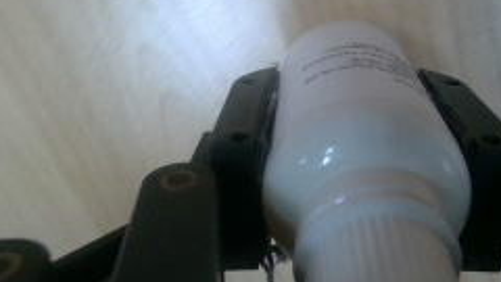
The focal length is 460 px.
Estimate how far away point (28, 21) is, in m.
0.129
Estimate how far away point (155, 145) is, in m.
0.141
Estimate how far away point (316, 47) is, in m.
0.093
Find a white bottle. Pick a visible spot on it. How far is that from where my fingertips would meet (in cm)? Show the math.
Where the fingertips would meet: at (335, 113), depth ≈ 11.2 cm
White bottle: at (366, 178), depth ≈ 6.5 cm
Ahead = object depth - fingertip depth = 6.5 - 11.2 = -4.7 cm
Right of the fingertips ≈ 0.1 cm
Down from the fingertips ≈ 0.7 cm
Straight-line distance = √(ahead² + right² + down²) = √((-4.7)² + 0.1² + 0.7²) = 4.8 cm
